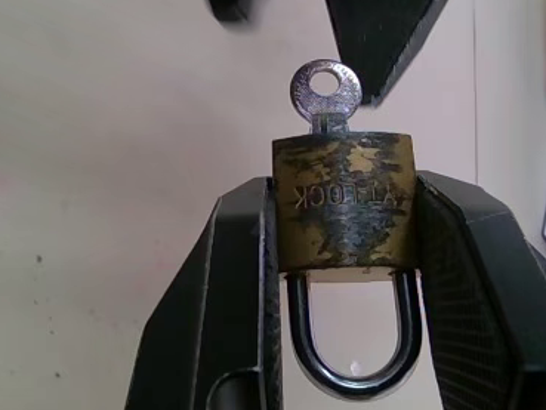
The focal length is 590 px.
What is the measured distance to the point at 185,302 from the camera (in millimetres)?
68

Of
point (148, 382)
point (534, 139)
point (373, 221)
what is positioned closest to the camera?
point (148, 382)

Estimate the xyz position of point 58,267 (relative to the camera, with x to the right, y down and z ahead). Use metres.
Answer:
(-0.056, 0.016, 0.152)

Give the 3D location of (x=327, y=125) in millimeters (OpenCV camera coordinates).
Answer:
(9, -14, 100)

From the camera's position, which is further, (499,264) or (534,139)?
(534,139)

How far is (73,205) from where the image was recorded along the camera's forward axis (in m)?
0.16

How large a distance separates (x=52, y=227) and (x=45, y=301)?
0.02m

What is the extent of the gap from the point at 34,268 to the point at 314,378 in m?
0.09

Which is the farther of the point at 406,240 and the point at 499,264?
the point at 406,240

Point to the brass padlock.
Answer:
(344, 202)

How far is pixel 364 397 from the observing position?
93 mm

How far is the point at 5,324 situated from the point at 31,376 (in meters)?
0.01

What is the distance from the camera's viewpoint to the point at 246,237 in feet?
0.25

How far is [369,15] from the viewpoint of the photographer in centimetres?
12.5

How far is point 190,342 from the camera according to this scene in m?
0.06

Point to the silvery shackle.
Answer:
(354, 341)

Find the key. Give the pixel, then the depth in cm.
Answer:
(326, 92), 10.2 cm

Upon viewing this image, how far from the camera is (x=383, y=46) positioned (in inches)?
4.82

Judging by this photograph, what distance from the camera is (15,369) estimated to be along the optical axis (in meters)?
0.14

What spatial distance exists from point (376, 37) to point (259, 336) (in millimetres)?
81
